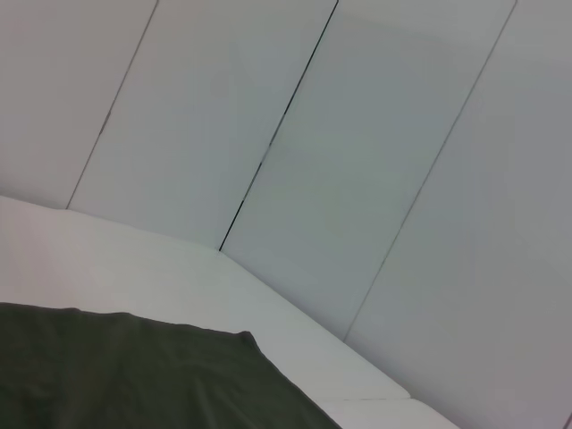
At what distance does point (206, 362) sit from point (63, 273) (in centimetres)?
22.9

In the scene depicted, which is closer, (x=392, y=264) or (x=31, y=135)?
(x=31, y=135)

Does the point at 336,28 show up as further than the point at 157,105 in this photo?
Yes

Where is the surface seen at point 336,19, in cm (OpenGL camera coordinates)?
(12.7, 44.9, -123.6)

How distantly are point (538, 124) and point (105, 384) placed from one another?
808 mm

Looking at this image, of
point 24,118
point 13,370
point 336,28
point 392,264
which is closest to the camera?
point 13,370

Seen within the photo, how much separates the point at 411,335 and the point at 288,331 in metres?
0.231

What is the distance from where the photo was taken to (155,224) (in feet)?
3.751

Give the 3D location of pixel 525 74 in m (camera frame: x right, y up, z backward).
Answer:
(0.432, 0.254, -0.971)

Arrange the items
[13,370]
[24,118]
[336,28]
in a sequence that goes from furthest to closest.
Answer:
[336,28], [24,118], [13,370]

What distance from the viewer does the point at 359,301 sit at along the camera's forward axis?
106.6 centimetres

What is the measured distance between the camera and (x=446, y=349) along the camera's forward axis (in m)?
0.946

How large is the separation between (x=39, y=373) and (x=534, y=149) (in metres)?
0.829

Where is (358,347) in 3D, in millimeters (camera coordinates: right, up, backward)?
(151, -248, -1045)

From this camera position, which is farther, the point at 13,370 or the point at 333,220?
the point at 333,220

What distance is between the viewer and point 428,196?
1.030 meters

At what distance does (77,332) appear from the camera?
0.556 metres

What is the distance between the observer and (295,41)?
3.977 feet

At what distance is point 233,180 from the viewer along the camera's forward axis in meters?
1.243

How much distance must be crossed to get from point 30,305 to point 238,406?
0.786 ft

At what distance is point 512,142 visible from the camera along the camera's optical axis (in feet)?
3.146

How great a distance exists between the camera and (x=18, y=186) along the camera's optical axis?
92.8 cm

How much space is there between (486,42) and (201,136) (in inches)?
22.92
